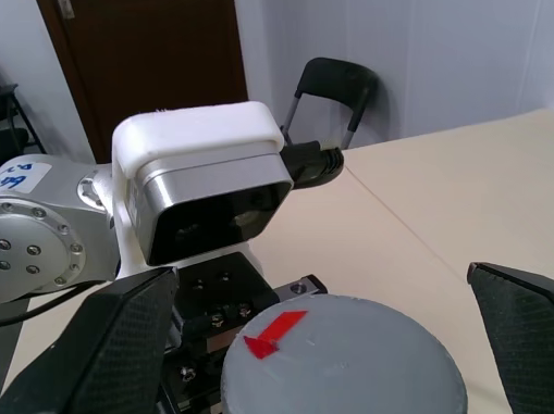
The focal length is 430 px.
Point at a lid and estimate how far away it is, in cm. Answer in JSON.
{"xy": [341, 393], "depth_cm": 7.6}
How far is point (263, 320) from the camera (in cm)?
9.1
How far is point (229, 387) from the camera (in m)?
0.081
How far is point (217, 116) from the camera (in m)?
0.118
